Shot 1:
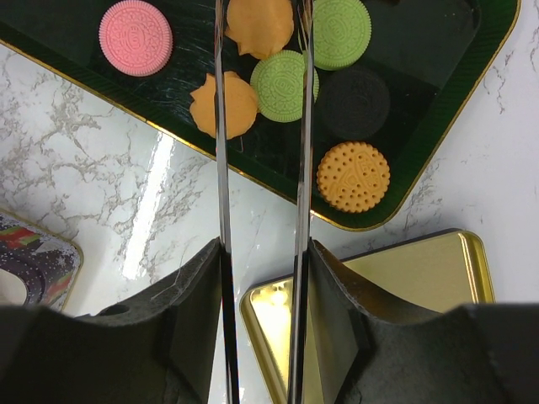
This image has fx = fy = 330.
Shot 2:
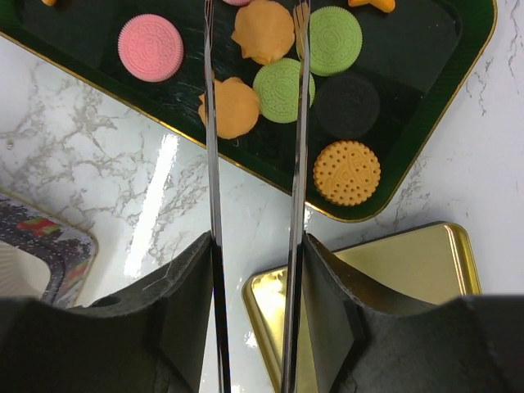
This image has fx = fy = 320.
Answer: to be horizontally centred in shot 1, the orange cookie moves left.
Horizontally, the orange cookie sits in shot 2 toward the right.
